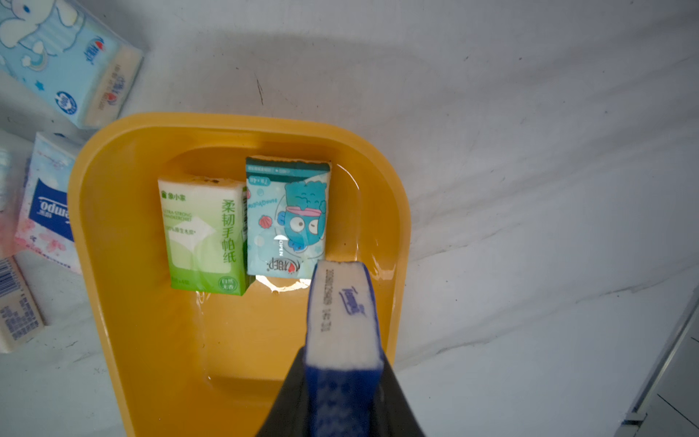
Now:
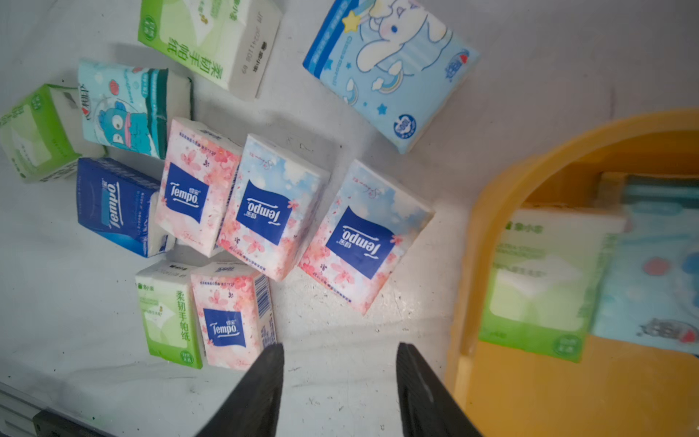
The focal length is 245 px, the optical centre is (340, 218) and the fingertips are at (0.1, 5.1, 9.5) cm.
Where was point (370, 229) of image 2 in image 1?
[62, 198]
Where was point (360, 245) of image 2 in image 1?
[60, 214]
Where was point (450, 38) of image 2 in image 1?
[82, 24]
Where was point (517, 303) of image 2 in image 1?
[186, 256]
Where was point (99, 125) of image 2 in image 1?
out of view
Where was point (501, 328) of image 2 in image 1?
[184, 276]
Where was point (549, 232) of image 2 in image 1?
[189, 199]
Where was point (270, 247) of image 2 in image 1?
out of view
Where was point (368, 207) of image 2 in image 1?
[56, 177]
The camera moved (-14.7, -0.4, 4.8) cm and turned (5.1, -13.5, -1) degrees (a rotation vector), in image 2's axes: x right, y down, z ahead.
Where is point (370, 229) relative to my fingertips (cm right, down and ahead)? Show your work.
In image 1: (62, 198)
Lens distortion: small
With the camera's turn undone = (62, 198) rotated by (-5.1, 13.5, 1) degrees = (169, 218)
Shift in x = 169 - 370 = -201 px
Pixels from centre = 169 - 340 = -171 px
Depth = (focal length * move right - pixels from centre * move ahead) / shift = (245 * (-14.7) - (-171) * 4.8) / (-201) = (-3601.5 - (-820.8)) / (-201) = -2780.7 / (-201) = 13.8 cm
Right of the camera = (x - centre x) * depth / focal length = (370 - 340) * 13.8 / 245 = 1.7 cm
Down from the camera = (y - centre y) * depth / focal length = (229 - 218) * 13.8 / 245 = 0.6 cm
Offset = (right, down, depth) - fingertips = (1.7, 0.6, 13.8) - (0.1, 5.1, 9.5) = (1.6, -4.5, 4.3) cm
Would the fingertips close on that exact spot? no
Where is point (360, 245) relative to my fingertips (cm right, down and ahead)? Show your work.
In image 1: (60, 214)
Lens distortion: small
With the camera's turn undone = (60, 214) rotated by (-5.1, 13.5, 1) degrees = (166, 231)
Shift in x = 166 - 360 = -194 px
Pixels from centre = 166 - 340 = -174 px
Depth = (focal length * move right - pixels from centre * move ahead) / shift = (245 * (-14.7) - (-174) * 4.8) / (-194) = (-3601.5 - (-835.2)) / (-194) = -2766.3 / (-194) = 14.3 cm
Right of the camera = (x - centre x) * depth / focal length = (360 - 340) * 14.3 / 245 = 1.2 cm
Down from the camera = (y - centre y) * depth / focal length = (245 - 218) * 14.3 / 245 = 1.6 cm
Offset = (right, down, depth) - fingertips = (1.2, 1.6, 14.3) - (0.1, 5.1, 9.5) = (1.1, -3.5, 4.8) cm
Would the fingertips close on that exact spot? no
